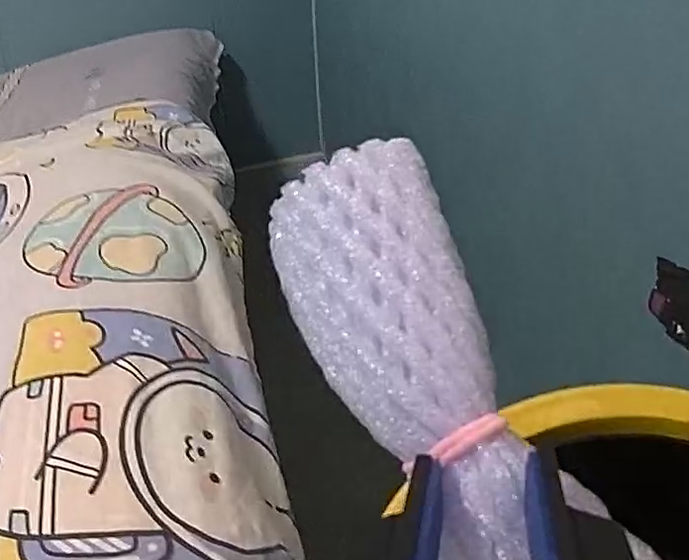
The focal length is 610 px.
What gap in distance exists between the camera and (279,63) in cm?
162.5

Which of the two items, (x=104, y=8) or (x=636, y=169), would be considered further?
(x=104, y=8)

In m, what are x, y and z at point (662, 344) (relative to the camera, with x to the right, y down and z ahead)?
(0.243, 0.049, 0.420)

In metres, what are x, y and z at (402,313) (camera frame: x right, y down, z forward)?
(0.012, 0.007, 0.128)

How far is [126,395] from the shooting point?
0.37 meters

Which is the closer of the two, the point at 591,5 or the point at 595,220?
the point at 591,5

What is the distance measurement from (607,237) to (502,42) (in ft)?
0.80

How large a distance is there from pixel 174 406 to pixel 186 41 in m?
1.20

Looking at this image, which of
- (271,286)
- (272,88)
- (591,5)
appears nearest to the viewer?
(591,5)

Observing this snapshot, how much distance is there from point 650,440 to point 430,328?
23.3 cm

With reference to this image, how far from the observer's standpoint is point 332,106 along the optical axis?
1571 millimetres

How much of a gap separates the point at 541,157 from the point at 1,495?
0.53 metres

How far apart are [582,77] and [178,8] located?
132.4 centimetres

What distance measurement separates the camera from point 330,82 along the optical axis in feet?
4.99

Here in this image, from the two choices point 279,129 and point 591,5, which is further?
point 279,129

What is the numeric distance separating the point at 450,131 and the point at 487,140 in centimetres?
11.2

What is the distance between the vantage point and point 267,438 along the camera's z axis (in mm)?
438

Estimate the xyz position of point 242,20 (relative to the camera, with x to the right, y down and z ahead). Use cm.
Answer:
(-30.3, -69.3, 152.9)

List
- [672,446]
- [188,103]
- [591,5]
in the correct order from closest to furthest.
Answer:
[672,446] → [591,5] → [188,103]

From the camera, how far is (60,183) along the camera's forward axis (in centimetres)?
61.0

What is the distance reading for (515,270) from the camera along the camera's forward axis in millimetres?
671

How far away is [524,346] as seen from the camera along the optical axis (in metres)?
0.69

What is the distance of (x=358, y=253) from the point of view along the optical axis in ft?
0.43
